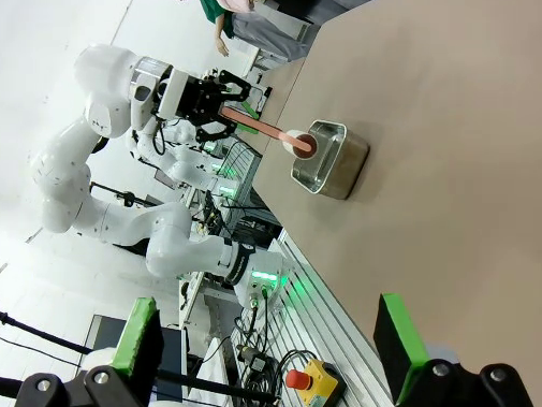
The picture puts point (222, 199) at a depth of 227 cm.
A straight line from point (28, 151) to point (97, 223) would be 356 cm long.
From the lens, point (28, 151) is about 367 cm away.
